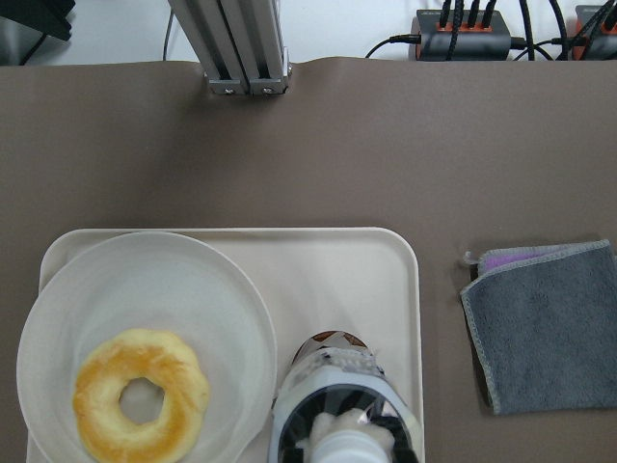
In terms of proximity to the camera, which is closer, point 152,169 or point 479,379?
point 479,379

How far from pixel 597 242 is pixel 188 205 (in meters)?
0.336

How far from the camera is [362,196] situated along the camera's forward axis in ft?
1.236

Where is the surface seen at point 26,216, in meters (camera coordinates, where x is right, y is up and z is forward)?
(-0.244, 0.012, 0.384)

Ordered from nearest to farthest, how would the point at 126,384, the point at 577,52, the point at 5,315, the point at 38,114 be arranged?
the point at 126,384 < the point at 5,315 < the point at 38,114 < the point at 577,52

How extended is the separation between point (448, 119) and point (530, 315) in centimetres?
17.5

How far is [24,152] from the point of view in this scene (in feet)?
1.285

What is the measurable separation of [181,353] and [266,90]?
224 mm

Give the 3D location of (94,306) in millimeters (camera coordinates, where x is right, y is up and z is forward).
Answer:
(-176, -62, 365)

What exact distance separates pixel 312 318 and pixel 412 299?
0.268ft

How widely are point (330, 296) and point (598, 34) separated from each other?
1.293 feet

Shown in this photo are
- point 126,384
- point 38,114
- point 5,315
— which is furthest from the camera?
point 38,114

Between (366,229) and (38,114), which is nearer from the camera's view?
(366,229)

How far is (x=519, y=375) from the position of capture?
342mm

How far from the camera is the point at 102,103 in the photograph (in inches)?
15.58

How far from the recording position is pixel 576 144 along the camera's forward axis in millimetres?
377

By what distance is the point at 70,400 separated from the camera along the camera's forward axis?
35.5 centimetres

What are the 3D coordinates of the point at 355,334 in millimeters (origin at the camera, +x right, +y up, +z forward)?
(37, -84, 360)

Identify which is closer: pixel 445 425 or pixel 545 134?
pixel 445 425

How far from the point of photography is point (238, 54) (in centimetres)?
33.4

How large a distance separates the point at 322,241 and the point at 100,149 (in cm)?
21.0

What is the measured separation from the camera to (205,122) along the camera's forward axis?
1.281 feet

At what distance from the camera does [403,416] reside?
0.195m
